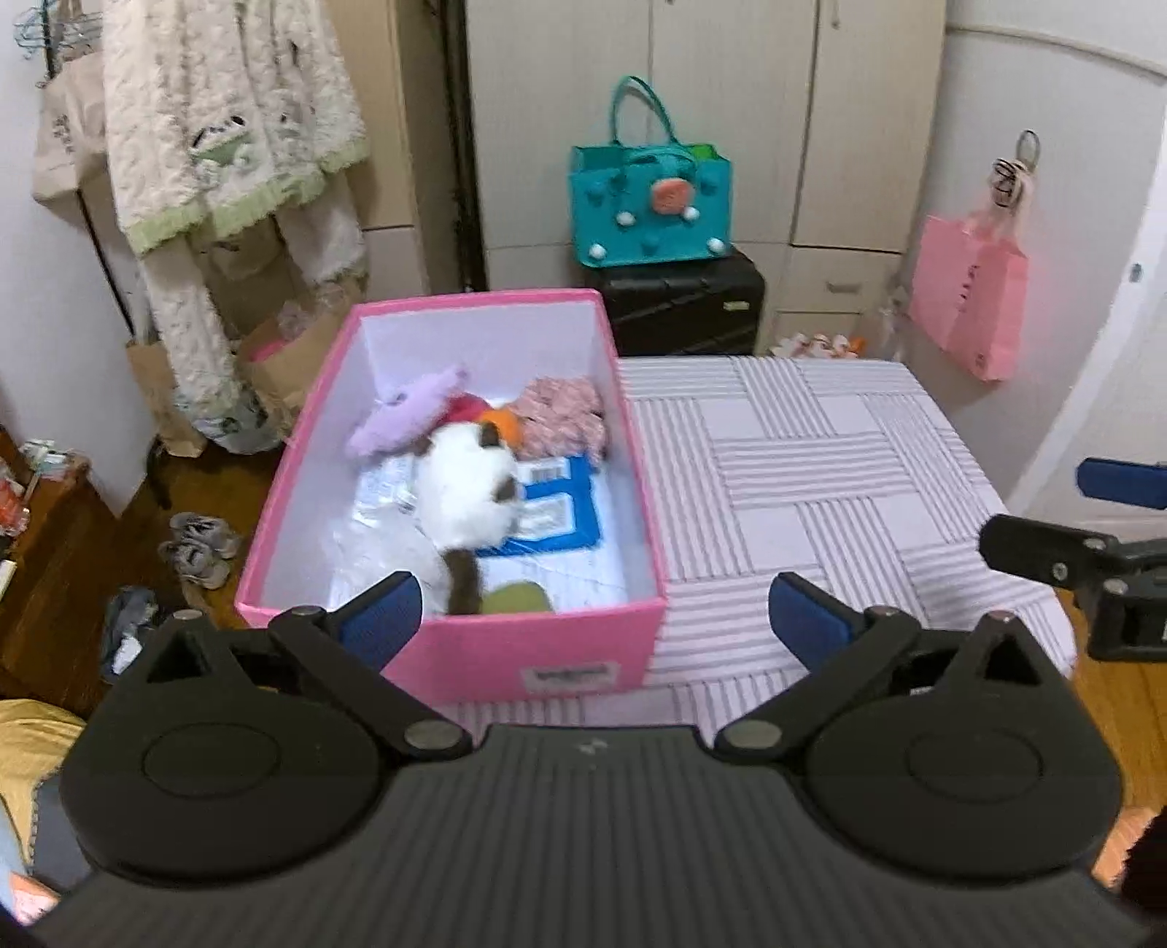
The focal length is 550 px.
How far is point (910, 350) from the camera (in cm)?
118.6
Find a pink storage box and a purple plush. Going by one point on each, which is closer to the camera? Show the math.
Pink storage box: at (508, 337), depth: about 45.0 cm
Purple plush: at (407, 416), depth: about 38.4 cm
Compare the depths: 38.4 < 45.0
Closer: purple plush
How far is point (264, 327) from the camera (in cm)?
105.3
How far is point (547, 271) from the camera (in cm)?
116.3
